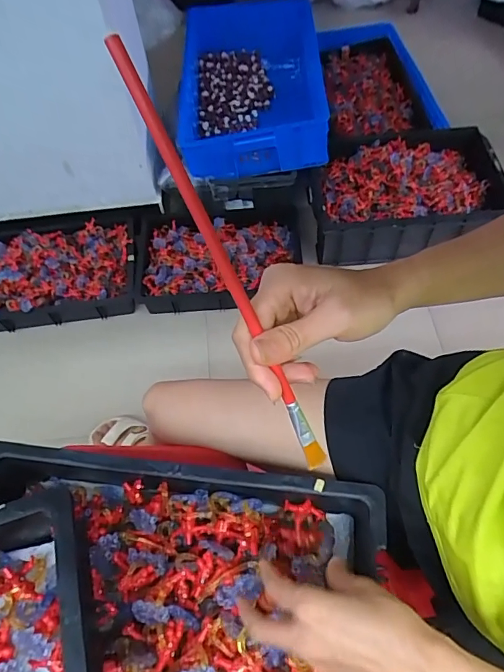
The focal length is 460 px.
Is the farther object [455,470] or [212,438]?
[212,438]

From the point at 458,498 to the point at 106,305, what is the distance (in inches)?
43.48

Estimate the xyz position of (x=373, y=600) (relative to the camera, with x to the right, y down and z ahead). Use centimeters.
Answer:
(8.6, 18.7, 32.8)

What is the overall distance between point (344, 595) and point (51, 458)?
1.168 feet

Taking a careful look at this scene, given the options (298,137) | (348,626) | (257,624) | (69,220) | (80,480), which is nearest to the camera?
(348,626)

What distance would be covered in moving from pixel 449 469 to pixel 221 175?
118.5 cm

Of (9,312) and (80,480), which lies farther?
(9,312)

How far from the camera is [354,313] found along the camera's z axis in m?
0.263

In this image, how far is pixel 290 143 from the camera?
1263 mm

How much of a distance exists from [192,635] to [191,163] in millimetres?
1206

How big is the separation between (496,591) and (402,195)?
1098mm

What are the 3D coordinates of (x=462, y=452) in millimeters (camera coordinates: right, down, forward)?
(174, 96, 383)

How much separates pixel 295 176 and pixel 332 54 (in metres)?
0.691

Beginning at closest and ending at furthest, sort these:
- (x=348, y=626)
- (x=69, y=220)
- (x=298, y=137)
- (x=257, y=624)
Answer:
1. (x=348, y=626)
2. (x=257, y=624)
3. (x=298, y=137)
4. (x=69, y=220)

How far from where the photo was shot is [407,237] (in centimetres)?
125.9

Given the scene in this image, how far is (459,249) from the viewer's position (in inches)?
12.30

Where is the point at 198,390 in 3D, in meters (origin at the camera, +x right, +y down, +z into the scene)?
(-0.072, 0.073, 0.620)

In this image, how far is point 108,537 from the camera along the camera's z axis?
51.0cm

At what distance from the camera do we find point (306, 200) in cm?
146.9

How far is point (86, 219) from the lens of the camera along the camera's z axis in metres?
1.460

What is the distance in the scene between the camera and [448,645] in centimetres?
29.7

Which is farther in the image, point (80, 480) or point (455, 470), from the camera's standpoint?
point (80, 480)

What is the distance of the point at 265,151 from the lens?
1298mm
